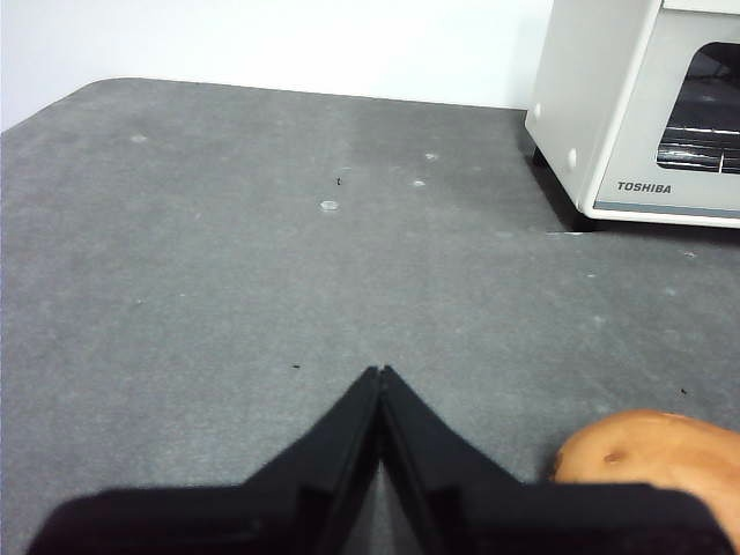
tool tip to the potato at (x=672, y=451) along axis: 5.5 cm.
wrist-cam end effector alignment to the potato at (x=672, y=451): Right by 10.8 cm, down by 5.7 cm.
